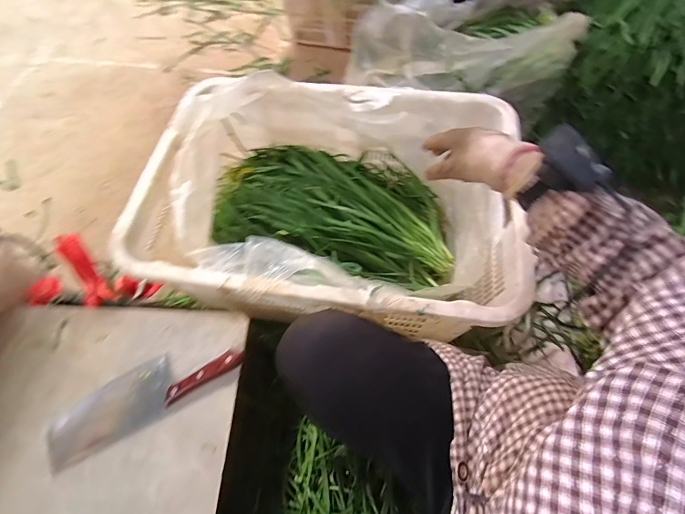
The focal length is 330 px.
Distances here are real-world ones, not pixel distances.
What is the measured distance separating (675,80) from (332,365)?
3.389 ft

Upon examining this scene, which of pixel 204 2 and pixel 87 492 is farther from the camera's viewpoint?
pixel 204 2

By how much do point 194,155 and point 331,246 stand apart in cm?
32.3

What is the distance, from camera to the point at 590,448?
0.203 meters

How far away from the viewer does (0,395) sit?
499mm

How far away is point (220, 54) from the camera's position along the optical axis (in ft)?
4.507

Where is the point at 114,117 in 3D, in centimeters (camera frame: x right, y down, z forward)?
(-82.5, -50.4, 120.9)

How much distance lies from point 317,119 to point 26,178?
107.3 cm

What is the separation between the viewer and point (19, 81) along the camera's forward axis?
1.345 meters

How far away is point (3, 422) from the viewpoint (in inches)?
18.94

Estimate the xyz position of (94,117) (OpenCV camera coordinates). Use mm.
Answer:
(-908, -510, 1223)

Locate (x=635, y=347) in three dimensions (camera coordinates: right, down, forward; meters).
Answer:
(0.206, 0.063, 0.235)

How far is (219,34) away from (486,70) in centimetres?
122.0

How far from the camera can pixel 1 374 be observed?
1.677 ft

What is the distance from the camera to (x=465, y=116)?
689 mm

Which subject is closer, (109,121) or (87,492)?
(87,492)

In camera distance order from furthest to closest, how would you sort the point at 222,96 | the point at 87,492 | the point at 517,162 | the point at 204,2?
1. the point at 204,2
2. the point at 222,96
3. the point at 87,492
4. the point at 517,162

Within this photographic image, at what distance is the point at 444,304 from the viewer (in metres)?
0.478

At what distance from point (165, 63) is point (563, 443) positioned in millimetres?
1700

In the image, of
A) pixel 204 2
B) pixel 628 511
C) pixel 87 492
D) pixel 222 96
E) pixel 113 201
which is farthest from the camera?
pixel 204 2

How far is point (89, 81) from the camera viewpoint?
1.329 metres

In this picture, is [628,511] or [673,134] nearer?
[628,511]

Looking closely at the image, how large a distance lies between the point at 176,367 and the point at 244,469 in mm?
283
